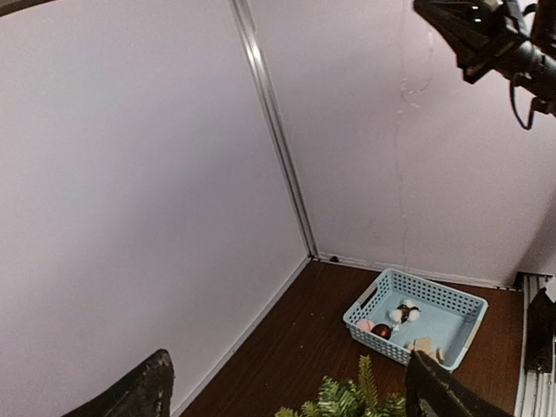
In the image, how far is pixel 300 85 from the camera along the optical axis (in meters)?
0.766

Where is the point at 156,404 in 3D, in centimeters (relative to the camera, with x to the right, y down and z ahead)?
(-4.1, 6.4, 7.8)

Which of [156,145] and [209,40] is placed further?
[209,40]

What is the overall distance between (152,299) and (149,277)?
5.2cm

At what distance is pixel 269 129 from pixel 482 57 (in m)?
0.699

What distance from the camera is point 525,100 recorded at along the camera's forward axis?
1.471 ft

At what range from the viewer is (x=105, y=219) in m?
0.514

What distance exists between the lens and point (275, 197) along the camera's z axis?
911 mm

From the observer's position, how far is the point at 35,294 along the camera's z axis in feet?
1.303

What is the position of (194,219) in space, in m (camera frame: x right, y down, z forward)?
(-0.199, 0.024, 0.686)

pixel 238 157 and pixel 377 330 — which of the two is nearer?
pixel 377 330

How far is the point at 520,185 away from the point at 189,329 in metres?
0.883

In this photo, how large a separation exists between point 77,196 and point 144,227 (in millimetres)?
161

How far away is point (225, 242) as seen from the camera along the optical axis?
0.764m

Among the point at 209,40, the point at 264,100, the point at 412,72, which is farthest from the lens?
the point at 264,100

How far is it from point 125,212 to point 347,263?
0.736m

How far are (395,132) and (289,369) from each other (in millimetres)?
644

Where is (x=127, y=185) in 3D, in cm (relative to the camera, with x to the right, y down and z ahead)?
(-30.5, -4.8, 54.9)

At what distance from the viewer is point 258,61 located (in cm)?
78.1

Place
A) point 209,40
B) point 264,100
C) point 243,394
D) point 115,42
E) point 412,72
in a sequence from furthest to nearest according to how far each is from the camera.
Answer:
point 264,100, point 209,40, point 243,394, point 412,72, point 115,42

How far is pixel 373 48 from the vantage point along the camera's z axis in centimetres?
60.1

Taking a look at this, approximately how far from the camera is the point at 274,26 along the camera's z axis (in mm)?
701

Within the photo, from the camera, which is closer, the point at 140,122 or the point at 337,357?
the point at 140,122
